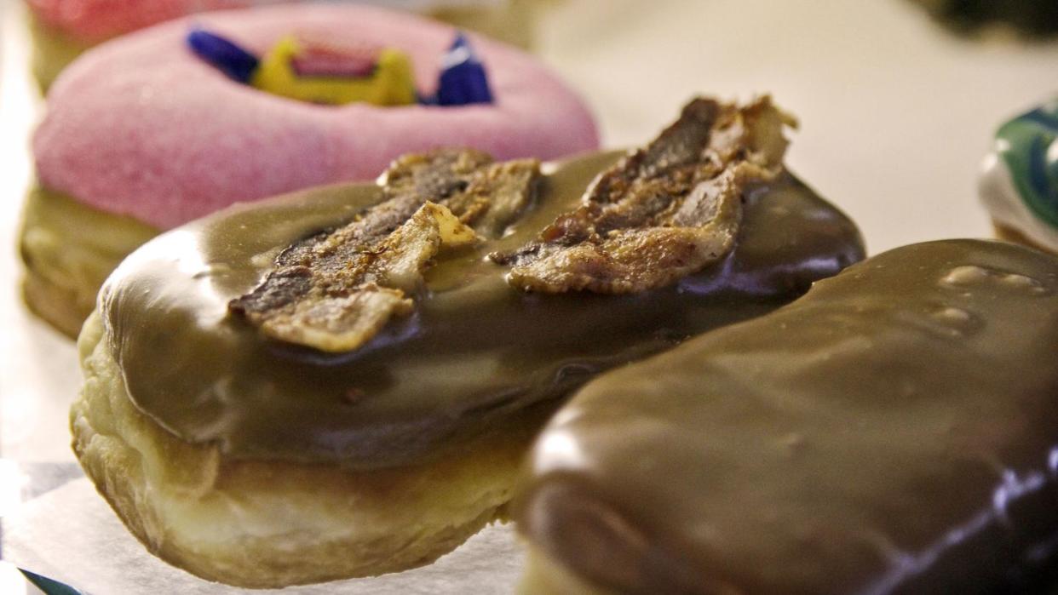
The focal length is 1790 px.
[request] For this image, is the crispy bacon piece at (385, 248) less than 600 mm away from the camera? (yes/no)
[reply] Yes.
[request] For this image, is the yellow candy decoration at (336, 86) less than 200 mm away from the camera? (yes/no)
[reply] No.
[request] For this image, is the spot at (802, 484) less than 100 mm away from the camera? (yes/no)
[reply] No.
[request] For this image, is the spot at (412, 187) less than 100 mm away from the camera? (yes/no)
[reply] No.
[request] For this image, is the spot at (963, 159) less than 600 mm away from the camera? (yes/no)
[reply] Yes.
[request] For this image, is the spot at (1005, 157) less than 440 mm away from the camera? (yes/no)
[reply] Yes.
